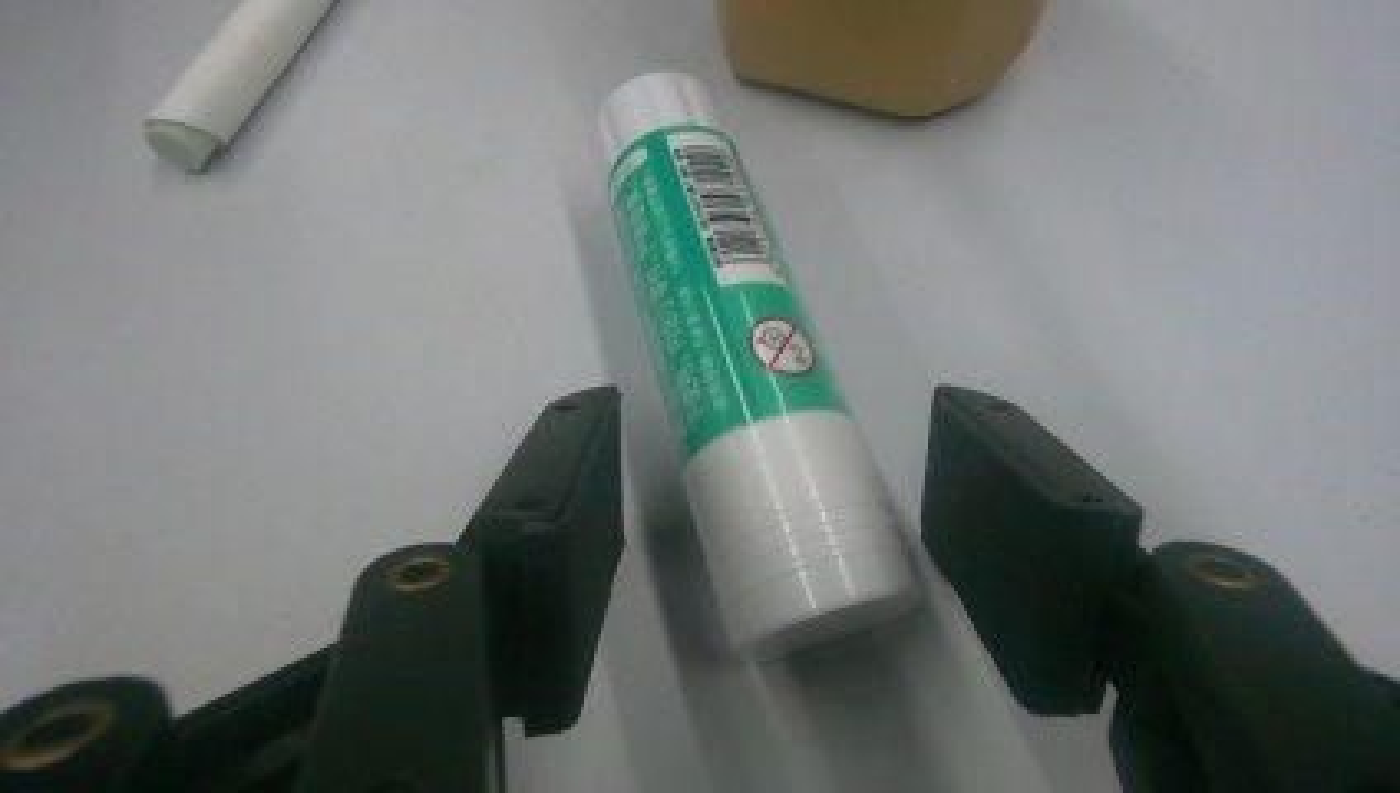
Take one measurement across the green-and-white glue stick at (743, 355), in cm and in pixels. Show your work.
Real size ≈ 2.3 cm
Endpoints: (661, 383), (811, 333)
Size in the image = √((811 - 661)² + (383 - 333)²) = 158 px
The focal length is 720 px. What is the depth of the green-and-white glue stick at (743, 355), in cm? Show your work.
Distance from the camera = focal length × real size / size in the image = 720 × 2.3 / 158 = 10.5 cm
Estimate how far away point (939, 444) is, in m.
0.089
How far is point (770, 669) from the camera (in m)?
0.103
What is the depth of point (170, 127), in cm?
14.2
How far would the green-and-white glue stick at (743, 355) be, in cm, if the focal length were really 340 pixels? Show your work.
Distance from the camera = focal length × real size / size in the image = 340 × 2.3 / 158 = 4.9 cm
